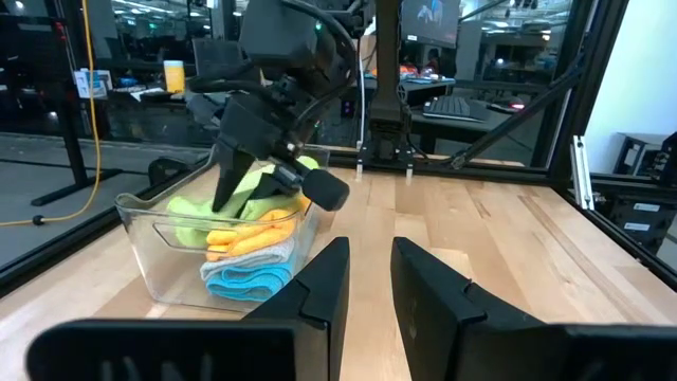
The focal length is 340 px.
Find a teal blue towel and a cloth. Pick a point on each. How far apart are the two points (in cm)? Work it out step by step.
Teal blue towel: at (243, 284), depth ≈ 34.0 cm
Cloth: at (236, 241), depth ≈ 33.8 cm
Difference across the image ≈ 4.3 cm
Depth difference = 34.0 - 33.8 = 0.2 cm
Straight-line distance = √(difference across the image² + depth difference²) = √(4.3² + 0.2²) = 4.3 cm
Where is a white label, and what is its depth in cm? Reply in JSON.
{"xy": [647, 227], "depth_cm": 74.1}
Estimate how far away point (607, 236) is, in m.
0.56
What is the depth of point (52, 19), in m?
2.16
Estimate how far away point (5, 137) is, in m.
4.05
